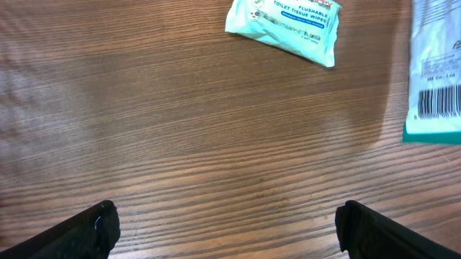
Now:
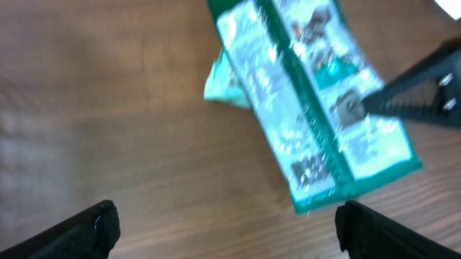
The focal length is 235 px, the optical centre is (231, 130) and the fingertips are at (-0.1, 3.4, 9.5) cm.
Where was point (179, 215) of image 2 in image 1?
[196, 156]
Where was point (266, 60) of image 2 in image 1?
out of view
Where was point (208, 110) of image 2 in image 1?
[230, 44]
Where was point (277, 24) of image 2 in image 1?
out of view
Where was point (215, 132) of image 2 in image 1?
[237, 70]
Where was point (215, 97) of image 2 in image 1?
[238, 29]
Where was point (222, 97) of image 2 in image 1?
[247, 29]
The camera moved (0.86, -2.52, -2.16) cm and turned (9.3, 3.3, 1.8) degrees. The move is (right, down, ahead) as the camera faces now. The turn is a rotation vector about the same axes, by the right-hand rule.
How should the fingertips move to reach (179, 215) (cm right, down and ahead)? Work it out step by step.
In image 1: (196, 156)
Lens distortion: small
With the camera's turn undone = (196, 156) rotated by (-9.3, -3.3, -1.8) degrees = (182, 198)
Parallax in y = 198 − 215 = -17 px
Pixels from centre = 198 − 130 = 68 px
Depth = (focal length × move down − pixels from centre × move ahead) / parallax = (235 × (-2.52) − 68 × (-2.16)) / (-17) = (-592.2 − (-146.88)) / (-17) = -445.32 / (-17) = 26.2 cm
Right of the camera = (x − centre x) × depth / focal length = (179 − 231) × 26.2 / 235 = -5.8 cm
Down from the camera = (y − centre y) × depth / focal length = (215 − 130) × 26.2 / 235 = 9.5 cm
From the fingertips = (right, down, depth) − fingertips = (-5.8, 9.5, 26.2) − (-0.1, 3.4, 9.5) = (-5.7, 6.1, 16.7) cm
If I closed now, would that point be between the fingertips? no
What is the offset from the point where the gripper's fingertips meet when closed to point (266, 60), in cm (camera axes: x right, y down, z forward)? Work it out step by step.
In image 1: out of view, so can't triangulate
Depth by eye ≈ 25.3 cm
Right of the camera = (x − centre x) × depth / focal length = (266 − 231) × 25.3 / 235 = 3.8 cm
Down from the camera = (y − centre y) × depth / focal length = (60 − 130) × 25.3 / 235 = -7.5 cm
From the fingertips = (right, down, depth) − fingertips = (3.8, -7.5, 25.3) − (-0.1, 3.4, 9.5) = (3.9, -10.9, 15.8) cm
If I closed now, would that point be between the fingertips? no
